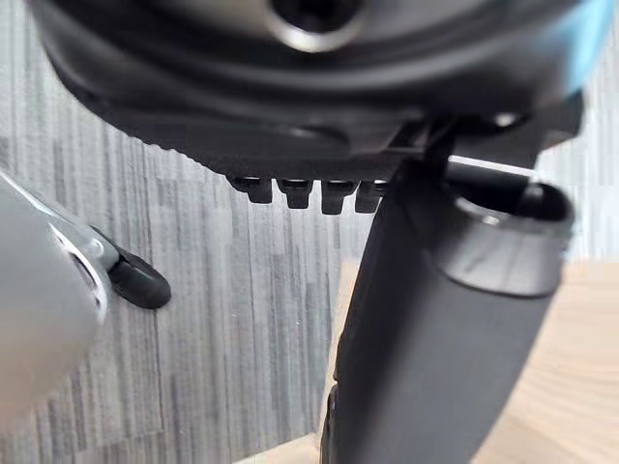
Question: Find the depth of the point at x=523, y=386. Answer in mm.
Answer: 312

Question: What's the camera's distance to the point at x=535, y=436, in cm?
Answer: 29

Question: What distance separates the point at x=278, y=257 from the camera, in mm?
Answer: 658

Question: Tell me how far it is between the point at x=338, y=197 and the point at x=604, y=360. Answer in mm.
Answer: 308

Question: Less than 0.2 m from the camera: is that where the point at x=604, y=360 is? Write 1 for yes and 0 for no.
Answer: 0

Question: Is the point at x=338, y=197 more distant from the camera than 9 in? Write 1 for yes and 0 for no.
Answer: 0

